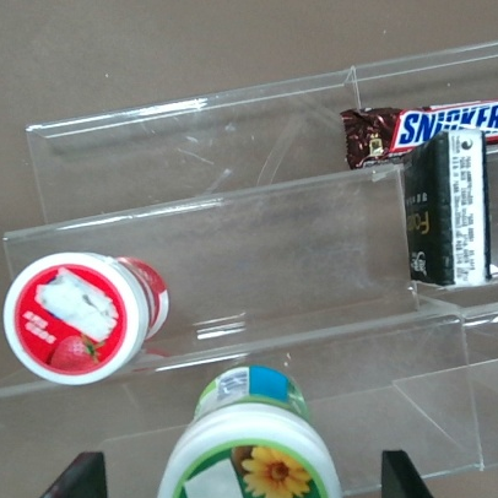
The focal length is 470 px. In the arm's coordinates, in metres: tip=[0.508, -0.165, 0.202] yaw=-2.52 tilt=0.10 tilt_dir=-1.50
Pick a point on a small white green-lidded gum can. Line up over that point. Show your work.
Small white green-lidded gum can: at (249, 497)
Where the gripper would land: (245, 457)
Gap right in the image ≈ 0.002 m
Gap up in the image ≈ -0.003 m
Image right, in the arm's axes = (cos(yaw), sin(yaw)) = (cos(-2.52), sin(-2.52)) = (-0.813, -0.582)
Image up, in the arm's axes = (-sin(yaw), cos(yaw)) = (0.582, -0.813)
Move = gap right · image right + gap up · image up = 0.002 · (-0.813, -0.582) + (-0.003) · (0.582, -0.813) = (-0.003, 0.001) m
Goal = tip + move = (0.508, -0.165) + (-0.003, 0.001) = (0.505, -0.164) m
Length of the move = √((-0.003)² + 0.001²) = 0.003 m
Already lined up (within 0.02 m)? 0.003 < 0.02, so yes
